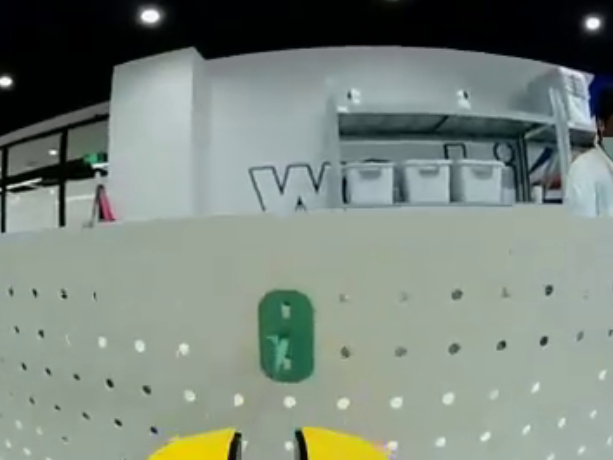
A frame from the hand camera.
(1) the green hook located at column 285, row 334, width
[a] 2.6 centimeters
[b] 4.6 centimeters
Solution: [a] 2.6 centimeters
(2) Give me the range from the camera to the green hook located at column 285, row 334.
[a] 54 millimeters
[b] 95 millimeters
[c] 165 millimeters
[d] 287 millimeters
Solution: [c] 165 millimeters
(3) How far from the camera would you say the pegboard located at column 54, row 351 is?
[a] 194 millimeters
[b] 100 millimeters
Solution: [a] 194 millimeters
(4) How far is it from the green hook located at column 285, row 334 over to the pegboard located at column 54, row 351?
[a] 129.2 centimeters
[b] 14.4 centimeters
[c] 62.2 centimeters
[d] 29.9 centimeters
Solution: [b] 14.4 centimeters
